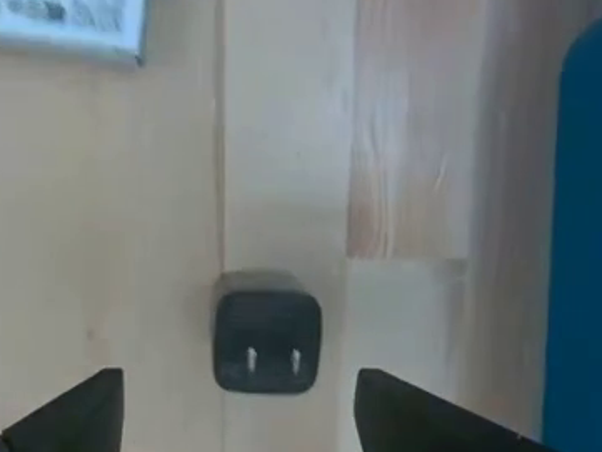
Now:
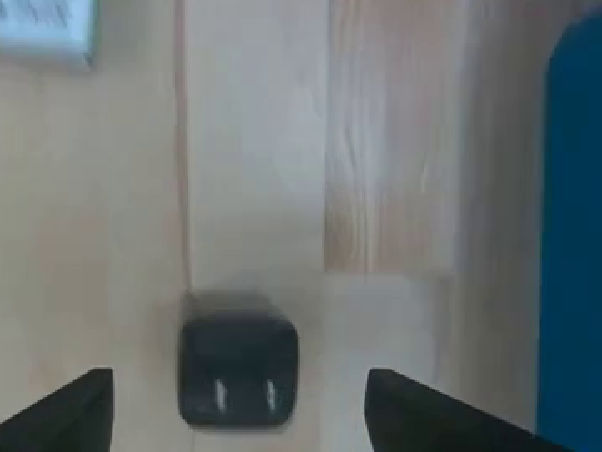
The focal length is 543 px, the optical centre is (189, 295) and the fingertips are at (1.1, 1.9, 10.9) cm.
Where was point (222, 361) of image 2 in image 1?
[252, 331]
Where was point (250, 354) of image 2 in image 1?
[278, 324]
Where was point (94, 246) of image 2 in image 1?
[138, 228]
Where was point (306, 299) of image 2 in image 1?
[328, 277]
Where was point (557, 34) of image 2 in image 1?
[574, 33]
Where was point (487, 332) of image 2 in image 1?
[498, 318]
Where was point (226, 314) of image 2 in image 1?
[255, 287]
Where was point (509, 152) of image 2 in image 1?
[524, 148]
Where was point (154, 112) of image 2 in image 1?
[195, 108]
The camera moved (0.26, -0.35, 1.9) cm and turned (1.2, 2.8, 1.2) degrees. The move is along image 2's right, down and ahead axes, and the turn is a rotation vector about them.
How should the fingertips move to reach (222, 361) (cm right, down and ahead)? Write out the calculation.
Same point in image 1: (252, 331)
Lens distortion: small
With the camera's turn undone = (252, 331) rotated by (-1.2, -2.8, -1.2) degrees = (226, 341)
Disparity in y = 341 − 361 = -20 px
Pixels from centre = 341 − 295 = 46 px
Depth = (focal length × move down − pixels from centre × move ahead) / disparity = (543 × (-0.35) − 46 × 1.9) / (-20) = (-190.05 − 87.4) / (-20) = -277.45 / (-20) = 13.9 cm
Right of the camera = (x − centre x) × depth / focal length = (222 − 189) × 13.9 / 543 = 0.8 cm
Down from the camera = (y − centre y) × depth / focal length = (361 − 295) × 13.9 / 543 = 1.7 cm
Offset = (right, down, depth) − fingertips = (0.8, 1.7, 13.9) − (1.1, 1.9, 10.9) = (-0.3, -0.2, 3.0) cm
Between the fingers? no
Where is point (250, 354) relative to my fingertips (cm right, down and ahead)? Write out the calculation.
Same point in image 1: (278, 324)
Lens distortion: small
With the camera's turn undone = (278, 324) rotated by (-1.2, -2.8, -1.2) degrees = (252, 334)
Disparity in y = 334 − 354 = -20 px
Pixels from centre = 334 − 295 = 39 px
Depth = (focal length × move down − pixels from centre × move ahead) / disparity = (543 × (-0.35) − 39 × 1.9) / (-20) = (-190.05 − 74.1) / (-20) = -264.15 / (-20) = 13.2 cm
Right of the camera = (x − centre x) × depth / focal length = (250 − 189) × 13.2 / 543 = 1.5 cm
Down from the camera = (y − centre y) × depth / focal length = (354 − 295) × 13.2 / 543 = 1.4 cm
Offset = (right, down, depth) − fingertips = (1.5, 1.4, 13.2) − (1.1, 1.9, 10.9) = (0.4, -0.5, 2.3) cm
Between the fingers? no
